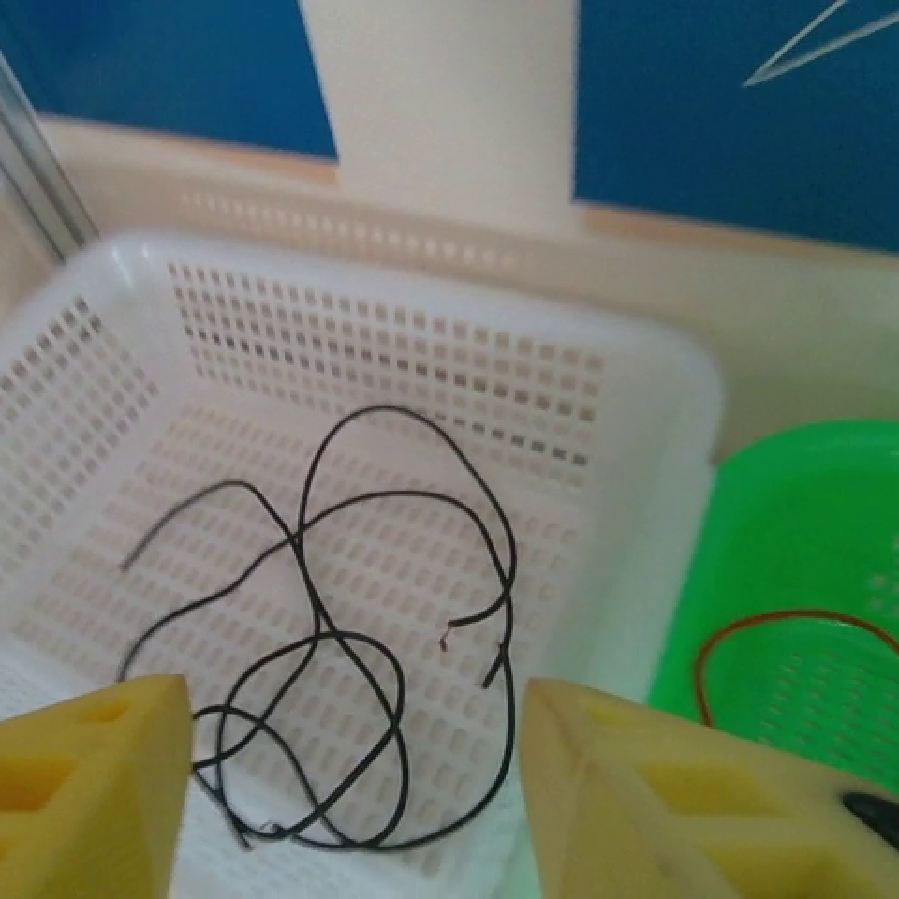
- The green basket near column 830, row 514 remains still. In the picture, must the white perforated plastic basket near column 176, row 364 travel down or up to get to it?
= down
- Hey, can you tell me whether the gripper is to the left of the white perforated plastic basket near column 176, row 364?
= no
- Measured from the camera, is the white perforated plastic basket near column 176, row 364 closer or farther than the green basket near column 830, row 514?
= farther
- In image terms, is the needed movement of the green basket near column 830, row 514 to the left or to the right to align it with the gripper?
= left
